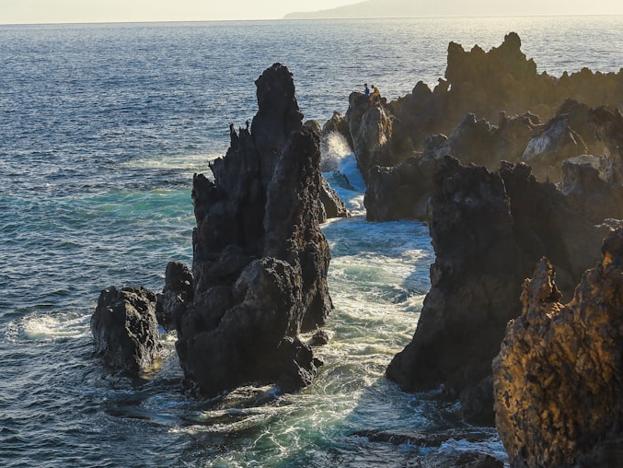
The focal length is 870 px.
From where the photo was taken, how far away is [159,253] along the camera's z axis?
165ft

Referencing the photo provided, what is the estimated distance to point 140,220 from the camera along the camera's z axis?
58.4 metres

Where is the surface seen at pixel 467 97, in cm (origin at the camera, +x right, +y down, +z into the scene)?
(1373, -1208, 7583)

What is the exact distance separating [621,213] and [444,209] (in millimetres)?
11815

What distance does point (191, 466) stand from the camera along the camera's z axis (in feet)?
86.0

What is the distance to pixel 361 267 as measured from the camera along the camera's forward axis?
1794 inches

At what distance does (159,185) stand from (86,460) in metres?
42.9

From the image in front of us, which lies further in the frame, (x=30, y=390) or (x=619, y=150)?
(x=619, y=150)

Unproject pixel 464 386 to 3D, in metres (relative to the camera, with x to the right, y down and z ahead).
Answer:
(5.06, 5.04, 28.60)

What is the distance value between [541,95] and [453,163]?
45949 millimetres

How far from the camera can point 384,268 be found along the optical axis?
45144 mm

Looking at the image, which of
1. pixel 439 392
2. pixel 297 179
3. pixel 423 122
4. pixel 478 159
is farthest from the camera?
pixel 423 122

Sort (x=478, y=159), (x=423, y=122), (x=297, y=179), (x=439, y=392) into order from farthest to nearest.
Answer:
(x=423, y=122)
(x=478, y=159)
(x=297, y=179)
(x=439, y=392)

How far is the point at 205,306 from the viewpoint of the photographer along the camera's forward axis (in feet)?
106

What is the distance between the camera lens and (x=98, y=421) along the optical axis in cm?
3011

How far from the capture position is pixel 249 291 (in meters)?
31.0

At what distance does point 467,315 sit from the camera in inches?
1157

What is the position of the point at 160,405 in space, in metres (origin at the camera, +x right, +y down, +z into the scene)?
(-5.23, 5.97, 30.79)

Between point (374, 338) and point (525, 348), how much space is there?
19.5 meters

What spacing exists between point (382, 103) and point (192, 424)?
46.7m

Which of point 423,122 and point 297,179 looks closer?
point 297,179

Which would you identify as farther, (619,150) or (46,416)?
(619,150)

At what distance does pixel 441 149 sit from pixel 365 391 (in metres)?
29.9
